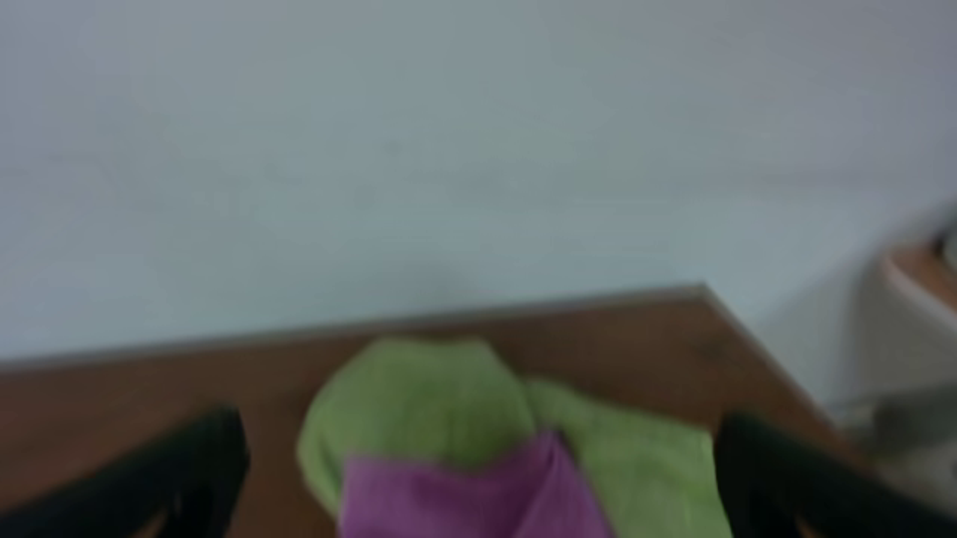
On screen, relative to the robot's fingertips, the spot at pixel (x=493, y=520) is lower.
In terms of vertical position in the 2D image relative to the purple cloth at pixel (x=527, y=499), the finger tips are further up.
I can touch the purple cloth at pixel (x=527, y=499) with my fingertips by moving 3.1 cm right, 18.1 cm down and 13.8 cm forward.
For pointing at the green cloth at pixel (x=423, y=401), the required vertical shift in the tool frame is down.
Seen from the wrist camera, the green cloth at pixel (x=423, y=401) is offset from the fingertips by 3.8 cm left.
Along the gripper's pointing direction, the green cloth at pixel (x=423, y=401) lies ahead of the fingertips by 20.5 cm.
